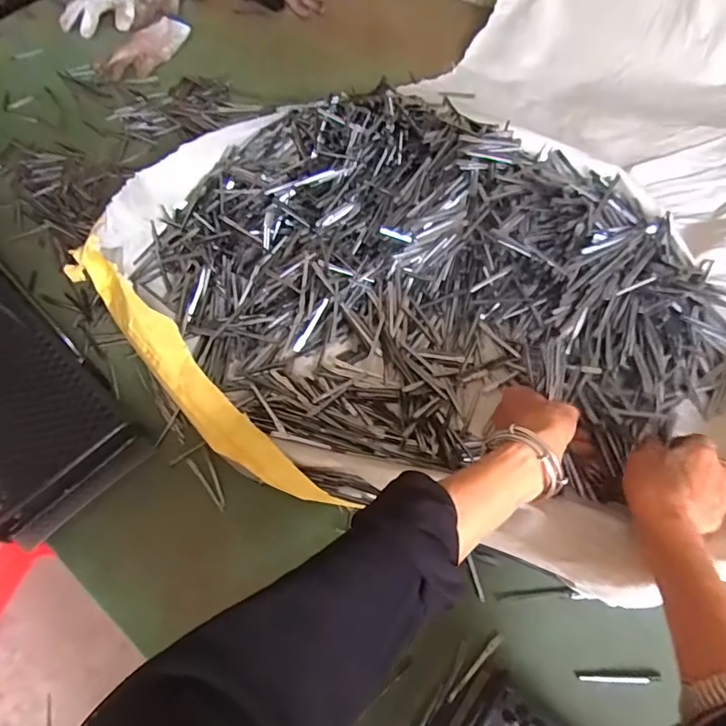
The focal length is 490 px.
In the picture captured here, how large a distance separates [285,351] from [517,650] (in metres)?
0.36

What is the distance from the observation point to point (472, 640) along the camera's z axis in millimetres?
407

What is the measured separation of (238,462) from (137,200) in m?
0.36

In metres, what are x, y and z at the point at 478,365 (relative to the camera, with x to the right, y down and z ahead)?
(0.125, 0.003, 0.540)

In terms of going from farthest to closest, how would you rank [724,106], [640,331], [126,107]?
[126,107] > [724,106] > [640,331]

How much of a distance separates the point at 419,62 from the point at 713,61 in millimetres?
430

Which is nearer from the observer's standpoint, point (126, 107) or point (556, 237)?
point (556, 237)

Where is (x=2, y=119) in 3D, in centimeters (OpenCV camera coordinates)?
(-58.6, -39.5, 78.3)

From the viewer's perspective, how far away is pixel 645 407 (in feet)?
1.65

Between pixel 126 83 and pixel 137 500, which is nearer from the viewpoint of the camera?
pixel 137 500

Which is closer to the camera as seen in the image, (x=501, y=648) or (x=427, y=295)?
(x=501, y=648)

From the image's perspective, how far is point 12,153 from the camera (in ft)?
2.56

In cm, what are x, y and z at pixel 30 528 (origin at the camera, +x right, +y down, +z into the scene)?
(-30.8, 15.3, 43.0)

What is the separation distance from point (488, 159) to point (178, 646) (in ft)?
1.90

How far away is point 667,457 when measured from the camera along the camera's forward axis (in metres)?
0.40

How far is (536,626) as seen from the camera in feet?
1.36

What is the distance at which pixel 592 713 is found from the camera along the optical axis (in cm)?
38.3

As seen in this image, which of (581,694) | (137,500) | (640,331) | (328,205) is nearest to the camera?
(581,694)

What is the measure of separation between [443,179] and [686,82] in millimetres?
437

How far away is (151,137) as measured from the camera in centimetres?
74.9

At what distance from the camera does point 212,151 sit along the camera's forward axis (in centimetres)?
65.5

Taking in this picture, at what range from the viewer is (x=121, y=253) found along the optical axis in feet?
1.92

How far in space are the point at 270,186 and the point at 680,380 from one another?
1.672ft
